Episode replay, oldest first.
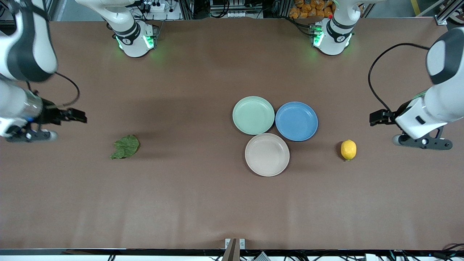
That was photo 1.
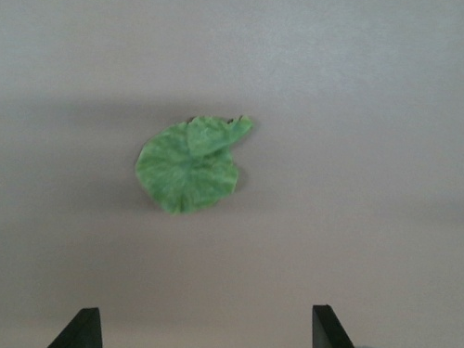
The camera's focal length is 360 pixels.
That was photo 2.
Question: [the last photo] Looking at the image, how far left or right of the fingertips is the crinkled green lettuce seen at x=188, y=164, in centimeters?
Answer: left by 3.6

